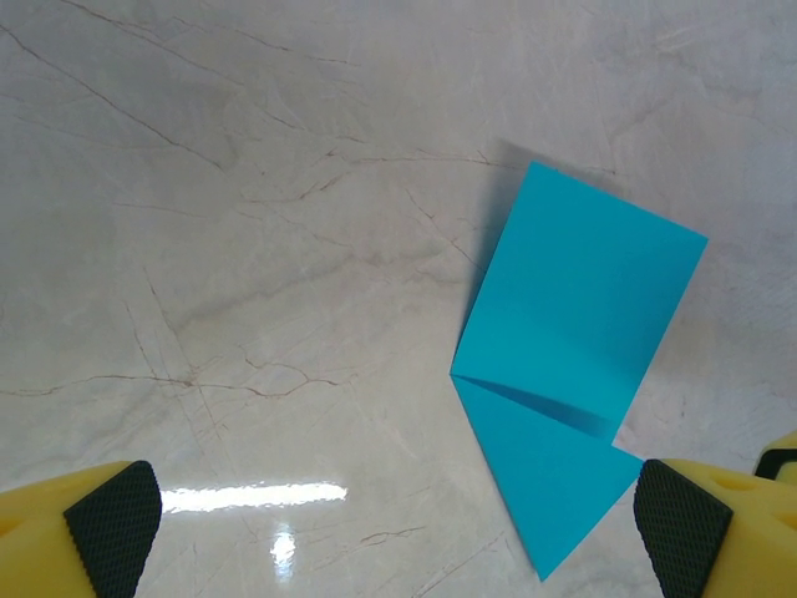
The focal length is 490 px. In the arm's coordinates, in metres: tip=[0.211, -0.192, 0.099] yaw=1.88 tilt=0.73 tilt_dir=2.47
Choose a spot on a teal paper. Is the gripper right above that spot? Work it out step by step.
Teal paper: at (585, 283)
Where the gripper would land: (241, 394)
Offset right in the picture ≈ 0.145 m
Offset up in the picture ≈ 0.032 m
Picture right, in the arm's axes = (cos(yaw), sin(yaw)) = (cos(1.88), sin(1.88)) = (-0.304, 0.953)
Picture up, in the arm's axes = (-sin(yaw), cos(yaw)) = (-0.953, -0.304)
Move = offset right * picture right + offset up * picture up = 0.145 * (-0.304, 0.953) + 0.032 * (-0.953, -0.304) = (-0.075, 0.128) m
Target = tip + move = (0.211, -0.192) + (-0.075, 0.128) = (0.136, -0.064) m
Distance to move = sqrt((-0.075)^2 + 0.128^2) = 0.148 m
Lined up (within 0.02 m)? 0.148 >= 0.02, so no
